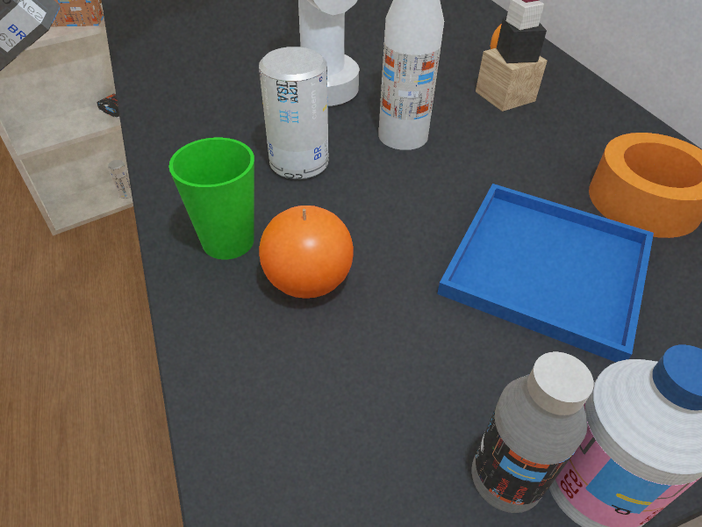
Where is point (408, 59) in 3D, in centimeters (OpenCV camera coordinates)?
(5.9, -20.9, 55.4)

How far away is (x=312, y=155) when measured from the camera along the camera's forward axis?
0.569 m

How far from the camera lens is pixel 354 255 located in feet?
1.682

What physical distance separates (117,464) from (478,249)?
1.125m

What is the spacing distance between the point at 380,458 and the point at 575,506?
5.00 inches

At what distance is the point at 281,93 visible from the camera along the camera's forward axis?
1.685 feet

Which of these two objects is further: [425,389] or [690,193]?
[690,193]

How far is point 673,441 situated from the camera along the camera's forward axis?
10.70 inches

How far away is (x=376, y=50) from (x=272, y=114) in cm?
34.4

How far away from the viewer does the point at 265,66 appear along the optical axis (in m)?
0.513

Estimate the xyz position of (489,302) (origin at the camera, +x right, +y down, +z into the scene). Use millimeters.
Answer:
(117, 33, 457)

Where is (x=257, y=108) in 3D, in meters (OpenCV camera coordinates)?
(-0.120, -0.198, 0.691)

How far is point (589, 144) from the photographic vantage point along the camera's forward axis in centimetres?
64.8

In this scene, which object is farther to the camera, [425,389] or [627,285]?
[627,285]

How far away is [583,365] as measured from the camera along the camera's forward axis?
28.2cm

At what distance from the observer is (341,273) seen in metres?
0.445

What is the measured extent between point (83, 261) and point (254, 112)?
128.5cm

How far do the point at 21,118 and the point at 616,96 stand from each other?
169.4 cm

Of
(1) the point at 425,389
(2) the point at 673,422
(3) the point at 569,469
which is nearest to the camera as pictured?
(2) the point at 673,422

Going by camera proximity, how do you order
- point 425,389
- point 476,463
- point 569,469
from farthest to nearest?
point 425,389 → point 476,463 → point 569,469

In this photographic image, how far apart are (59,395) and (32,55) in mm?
991

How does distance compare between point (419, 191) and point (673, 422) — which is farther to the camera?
point (419, 191)

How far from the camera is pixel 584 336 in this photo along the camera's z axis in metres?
0.432
